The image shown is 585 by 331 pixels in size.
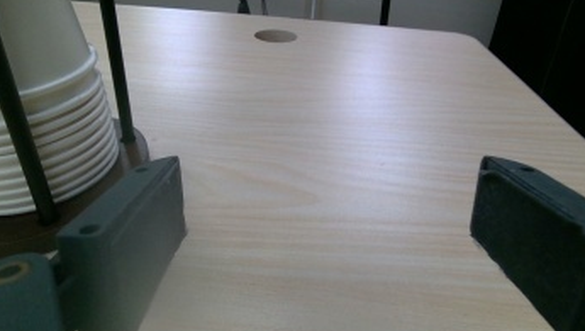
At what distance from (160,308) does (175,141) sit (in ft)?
0.386

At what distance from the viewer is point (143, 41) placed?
14.87 inches

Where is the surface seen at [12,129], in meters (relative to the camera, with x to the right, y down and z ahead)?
(-0.101, -0.013, 0.132)

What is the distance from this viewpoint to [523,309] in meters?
0.150

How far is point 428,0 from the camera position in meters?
1.398

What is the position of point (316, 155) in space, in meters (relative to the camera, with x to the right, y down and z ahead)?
(0.015, -0.007, 0.230)

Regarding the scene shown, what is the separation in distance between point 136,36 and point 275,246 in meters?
0.323

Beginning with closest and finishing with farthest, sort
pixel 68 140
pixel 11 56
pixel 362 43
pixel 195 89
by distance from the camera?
pixel 11 56 < pixel 68 140 < pixel 195 89 < pixel 362 43

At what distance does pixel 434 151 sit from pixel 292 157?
0.095 meters

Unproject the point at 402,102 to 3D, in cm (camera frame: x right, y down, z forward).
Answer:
(9.0, -5.1, 29.8)

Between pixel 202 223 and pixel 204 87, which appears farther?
pixel 204 87

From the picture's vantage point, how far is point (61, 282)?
0.222 ft

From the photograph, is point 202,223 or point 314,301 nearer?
point 314,301

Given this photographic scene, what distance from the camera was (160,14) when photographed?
46.2 centimetres

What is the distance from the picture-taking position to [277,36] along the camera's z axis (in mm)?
419

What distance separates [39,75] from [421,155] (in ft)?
0.678

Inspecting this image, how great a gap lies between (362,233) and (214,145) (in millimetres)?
109

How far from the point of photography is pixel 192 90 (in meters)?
0.293

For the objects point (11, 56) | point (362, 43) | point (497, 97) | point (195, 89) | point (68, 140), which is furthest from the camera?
point (362, 43)

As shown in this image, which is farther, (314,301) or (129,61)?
(129,61)

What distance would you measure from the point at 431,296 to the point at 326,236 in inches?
2.03

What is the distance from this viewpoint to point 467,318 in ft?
0.478

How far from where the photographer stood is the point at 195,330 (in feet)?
0.446
